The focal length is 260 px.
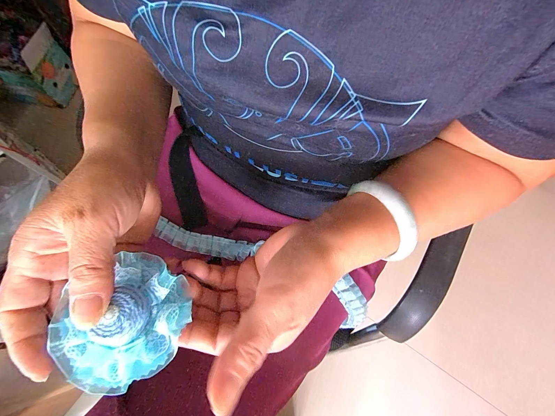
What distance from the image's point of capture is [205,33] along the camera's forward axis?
0.17 metres

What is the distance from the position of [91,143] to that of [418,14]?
0.21m

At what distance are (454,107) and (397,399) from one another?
904 millimetres

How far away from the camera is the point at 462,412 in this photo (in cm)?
77.0

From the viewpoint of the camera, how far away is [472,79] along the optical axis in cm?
13.5

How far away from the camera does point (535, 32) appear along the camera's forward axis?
11.4 centimetres

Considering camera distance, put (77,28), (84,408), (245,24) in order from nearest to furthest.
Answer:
(245,24) → (77,28) → (84,408)

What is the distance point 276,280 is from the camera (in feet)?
0.51

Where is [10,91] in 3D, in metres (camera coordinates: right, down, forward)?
(-1.076, -0.472, 1.045)

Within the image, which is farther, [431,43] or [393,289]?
[393,289]

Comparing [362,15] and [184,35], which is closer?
[362,15]

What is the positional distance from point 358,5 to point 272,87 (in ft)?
0.22

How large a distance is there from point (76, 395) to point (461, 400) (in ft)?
3.63

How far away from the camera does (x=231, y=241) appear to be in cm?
34.4

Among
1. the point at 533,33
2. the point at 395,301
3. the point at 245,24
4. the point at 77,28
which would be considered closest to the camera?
the point at 533,33

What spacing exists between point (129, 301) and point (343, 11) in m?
0.21

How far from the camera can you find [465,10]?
12.3 cm

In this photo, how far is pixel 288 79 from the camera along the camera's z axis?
0.18m

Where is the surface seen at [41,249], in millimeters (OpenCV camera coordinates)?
(-137, 24, 151)

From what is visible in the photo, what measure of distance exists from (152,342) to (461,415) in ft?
3.32

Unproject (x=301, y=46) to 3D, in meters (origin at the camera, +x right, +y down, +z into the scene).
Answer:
(0.015, -0.104, 0.166)

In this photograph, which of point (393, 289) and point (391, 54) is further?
point (393, 289)

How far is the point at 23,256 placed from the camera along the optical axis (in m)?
0.15
